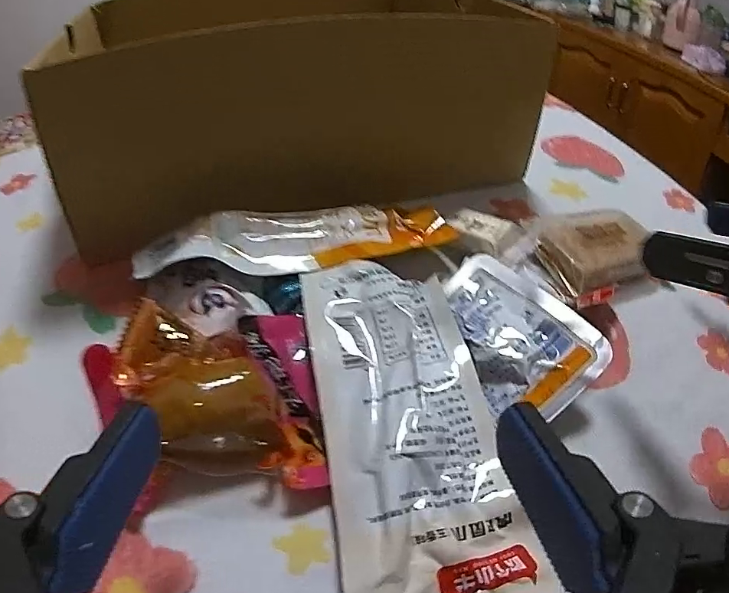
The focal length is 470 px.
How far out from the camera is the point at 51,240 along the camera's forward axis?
256mm

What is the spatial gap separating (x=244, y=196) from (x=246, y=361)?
0.119 meters

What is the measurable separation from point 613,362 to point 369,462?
135 millimetres

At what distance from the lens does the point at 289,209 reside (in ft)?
0.887

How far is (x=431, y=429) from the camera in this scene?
0.544 ft

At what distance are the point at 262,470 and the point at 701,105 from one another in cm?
137.7

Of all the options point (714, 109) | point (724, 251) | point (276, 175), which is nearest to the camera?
point (724, 251)

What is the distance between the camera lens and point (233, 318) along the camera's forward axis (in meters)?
0.195

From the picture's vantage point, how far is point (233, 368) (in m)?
0.159

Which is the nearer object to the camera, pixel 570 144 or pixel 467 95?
pixel 467 95

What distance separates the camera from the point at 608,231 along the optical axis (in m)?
0.250

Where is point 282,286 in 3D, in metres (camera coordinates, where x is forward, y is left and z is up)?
(0.211, 0.037, 0.004)

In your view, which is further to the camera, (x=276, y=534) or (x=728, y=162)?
(x=728, y=162)

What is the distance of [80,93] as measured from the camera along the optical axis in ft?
0.565

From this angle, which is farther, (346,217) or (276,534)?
(346,217)

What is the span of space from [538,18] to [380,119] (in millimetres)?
126

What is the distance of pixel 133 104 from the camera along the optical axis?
0.188 meters

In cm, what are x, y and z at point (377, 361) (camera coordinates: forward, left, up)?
(18.3, -0.5, -2.5)

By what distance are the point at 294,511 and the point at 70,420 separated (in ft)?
0.346

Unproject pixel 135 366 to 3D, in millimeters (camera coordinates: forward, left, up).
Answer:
(162, 86, -27)

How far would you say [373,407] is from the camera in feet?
0.557

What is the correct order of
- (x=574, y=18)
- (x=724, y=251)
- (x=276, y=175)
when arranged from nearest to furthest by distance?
(x=724, y=251)
(x=276, y=175)
(x=574, y=18)

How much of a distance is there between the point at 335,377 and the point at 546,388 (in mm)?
81
